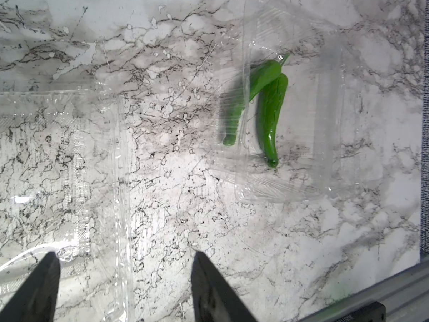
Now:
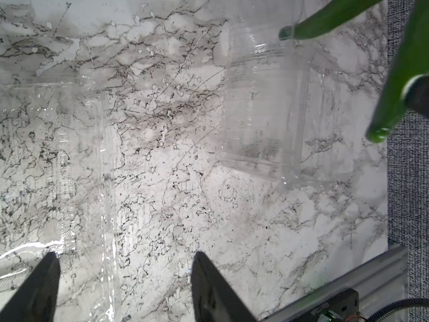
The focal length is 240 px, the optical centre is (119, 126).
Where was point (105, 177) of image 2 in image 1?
[120, 181]
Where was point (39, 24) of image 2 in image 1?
[56, 29]
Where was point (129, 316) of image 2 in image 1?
[142, 319]
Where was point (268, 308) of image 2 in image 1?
[286, 319]
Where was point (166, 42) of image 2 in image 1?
[183, 44]
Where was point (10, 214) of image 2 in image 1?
[27, 216]
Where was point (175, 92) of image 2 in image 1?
[191, 95]
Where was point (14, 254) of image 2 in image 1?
[31, 255]
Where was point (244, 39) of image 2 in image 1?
[265, 39]
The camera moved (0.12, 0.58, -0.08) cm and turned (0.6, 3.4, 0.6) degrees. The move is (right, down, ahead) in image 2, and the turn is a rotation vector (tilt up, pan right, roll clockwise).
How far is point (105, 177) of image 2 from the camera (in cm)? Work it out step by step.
Match in image 1: (120, 181)
Lens distortion: small
With the camera's turn undone = (120, 181) rotated by (-0.6, -3.4, -0.6) degrees = (106, 184)
Disparity in y = 184 - 177 = 7 px, too small to triangulate
Depth: about 22.1 cm
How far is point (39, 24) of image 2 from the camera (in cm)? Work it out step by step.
Match in image 1: (56, 29)
Lens distortion: small, but non-square pixels can throw off triangulation
Depth: about 19.4 cm
